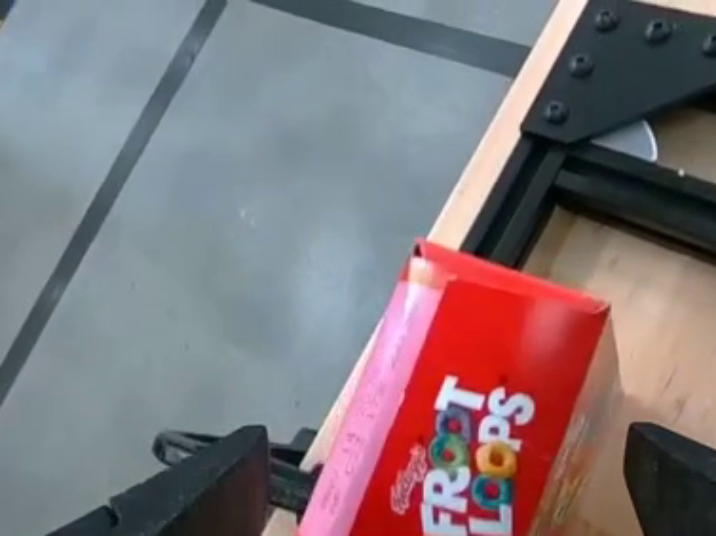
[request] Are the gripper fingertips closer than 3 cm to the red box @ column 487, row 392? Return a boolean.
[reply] true
